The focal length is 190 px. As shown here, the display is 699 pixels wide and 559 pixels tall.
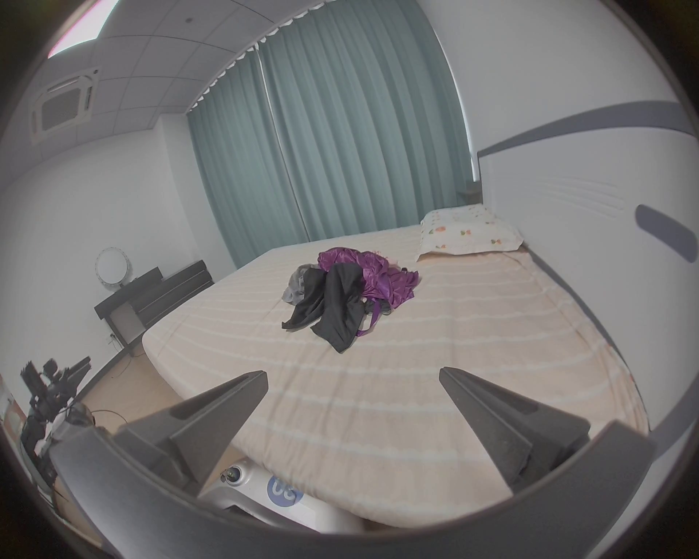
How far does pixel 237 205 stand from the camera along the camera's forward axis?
222.3 cm

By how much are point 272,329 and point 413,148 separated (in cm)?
164.3

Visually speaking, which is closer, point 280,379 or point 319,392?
point 319,392

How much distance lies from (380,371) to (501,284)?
1.444 ft

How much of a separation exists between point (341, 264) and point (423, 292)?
0.916ft

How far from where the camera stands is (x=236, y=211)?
2.281 m

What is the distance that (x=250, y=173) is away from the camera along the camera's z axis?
1916 millimetres

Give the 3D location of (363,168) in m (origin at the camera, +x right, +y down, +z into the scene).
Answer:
(0.132, -0.988, 1.528)

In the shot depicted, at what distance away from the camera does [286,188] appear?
6.127 feet

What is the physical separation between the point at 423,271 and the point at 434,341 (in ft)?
1.107

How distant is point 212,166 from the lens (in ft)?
6.739

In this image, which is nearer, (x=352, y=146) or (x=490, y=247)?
(x=490, y=247)

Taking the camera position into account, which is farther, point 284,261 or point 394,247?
point 284,261

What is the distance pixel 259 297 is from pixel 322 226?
4.268 feet

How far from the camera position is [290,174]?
1.771 meters

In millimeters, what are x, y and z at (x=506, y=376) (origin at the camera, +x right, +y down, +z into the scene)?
(278, 170, 251)

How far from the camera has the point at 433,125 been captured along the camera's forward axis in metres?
1.168

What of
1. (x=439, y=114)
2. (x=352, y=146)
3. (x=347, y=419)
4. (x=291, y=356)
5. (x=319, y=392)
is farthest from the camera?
(x=352, y=146)

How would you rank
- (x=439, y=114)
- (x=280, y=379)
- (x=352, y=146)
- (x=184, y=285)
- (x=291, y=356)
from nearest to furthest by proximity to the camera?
(x=280, y=379) < (x=291, y=356) < (x=439, y=114) < (x=352, y=146) < (x=184, y=285)

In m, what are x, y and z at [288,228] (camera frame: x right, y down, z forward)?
(-0.704, -0.600, 2.114)

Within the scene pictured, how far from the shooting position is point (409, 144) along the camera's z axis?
130.8cm

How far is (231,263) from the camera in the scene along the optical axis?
108.80 inches

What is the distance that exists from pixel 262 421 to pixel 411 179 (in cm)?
175.8
